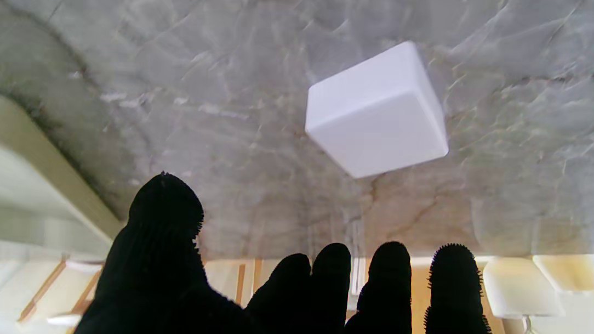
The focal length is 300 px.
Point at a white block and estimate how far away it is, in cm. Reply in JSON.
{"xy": [377, 109], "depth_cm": 13.6}
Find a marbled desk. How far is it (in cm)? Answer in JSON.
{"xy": [536, 102], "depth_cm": 16.1}
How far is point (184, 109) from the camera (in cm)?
19.1
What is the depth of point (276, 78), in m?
0.163
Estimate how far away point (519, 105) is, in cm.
16.4
